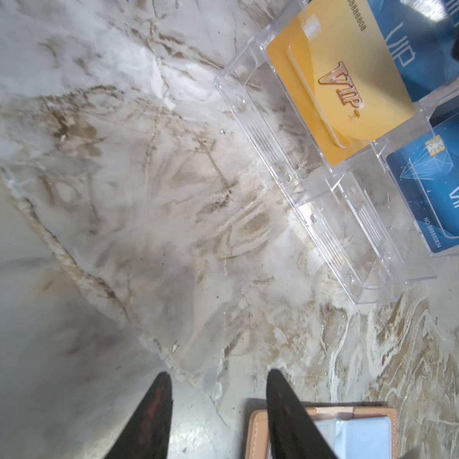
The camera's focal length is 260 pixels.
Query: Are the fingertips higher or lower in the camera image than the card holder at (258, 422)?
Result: The fingertips are higher in the camera image.
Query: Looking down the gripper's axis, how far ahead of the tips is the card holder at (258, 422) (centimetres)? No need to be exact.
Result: Approx. 3 centimetres.
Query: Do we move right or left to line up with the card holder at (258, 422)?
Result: That's right.
